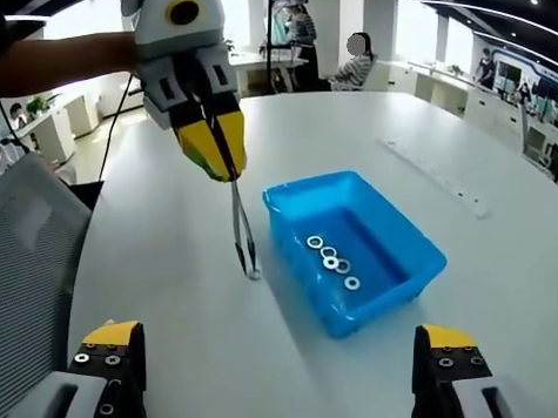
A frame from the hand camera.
How far off is point (x=149, y=371) from whoever took this picture (mm)? No need to be exact.
158 millimeters
Need the closer of point (x=282, y=69) and point (x=469, y=148) to the camera.
Point (x=469, y=148)
Between point (x=188, y=274) and point (x=250, y=385), what's the distance (mm)? No need to be exact.
133 millimeters
Which is closest to the camera between point (x=188, y=274) and point (x=152, y=305)?
Point (x=152, y=305)
Distance from point (x=282, y=69) to point (x=204, y=375) (mm)? No need to be exact.
2479 millimeters
i need the depth for point (x=250, y=385)
Answer in mm. No need to be exact.
157 millimeters
Please estimate how far point (x=152, y=305) lies from point (x=469, y=148). Answer in mm. No need to be exact.
765 millimeters
